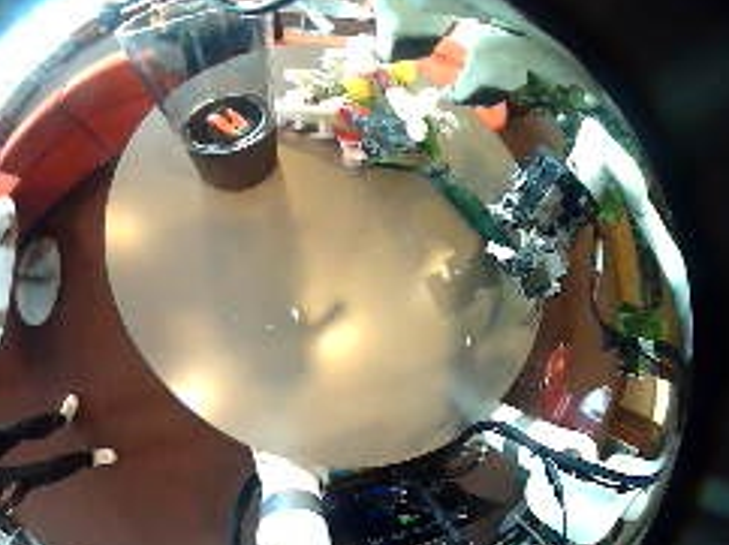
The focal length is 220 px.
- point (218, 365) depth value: 0.233 m
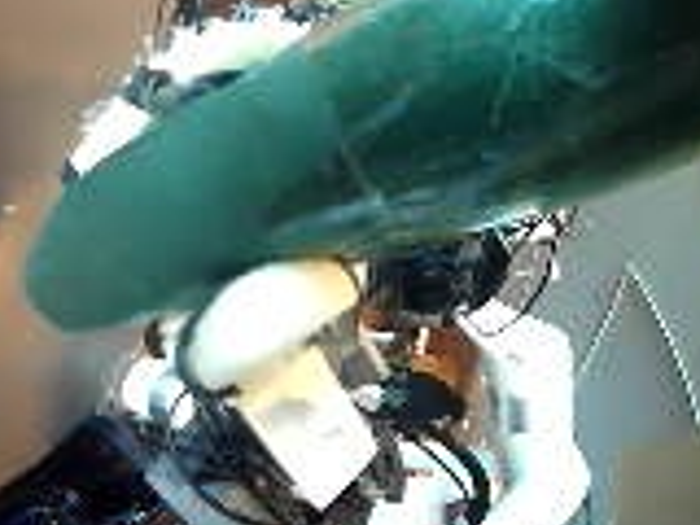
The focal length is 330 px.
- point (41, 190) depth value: 0.258 m
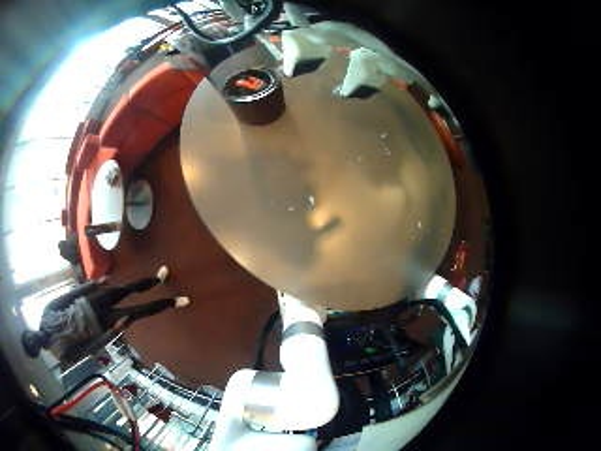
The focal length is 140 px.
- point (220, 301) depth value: 1.282 m
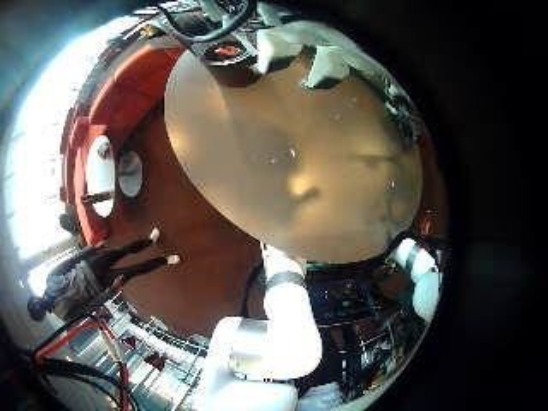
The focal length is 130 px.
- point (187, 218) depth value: 1.260 m
